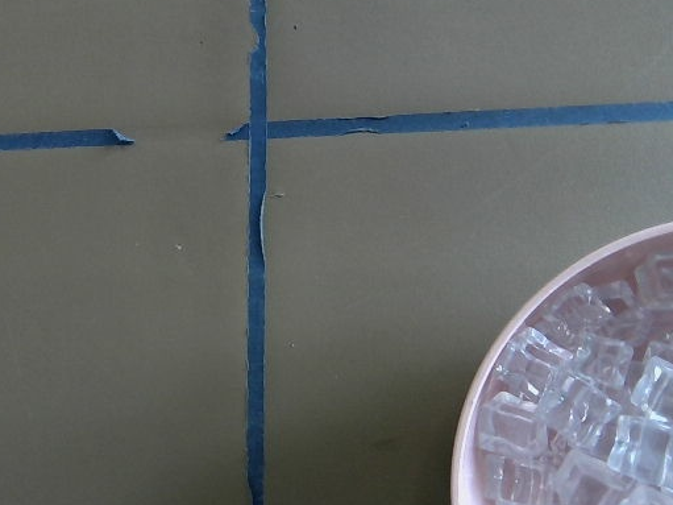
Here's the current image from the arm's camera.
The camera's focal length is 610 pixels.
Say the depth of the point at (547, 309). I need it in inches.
10.7 inches
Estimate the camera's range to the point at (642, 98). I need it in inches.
12.9 inches
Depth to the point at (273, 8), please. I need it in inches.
13.7 inches
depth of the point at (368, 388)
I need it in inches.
12.9 inches
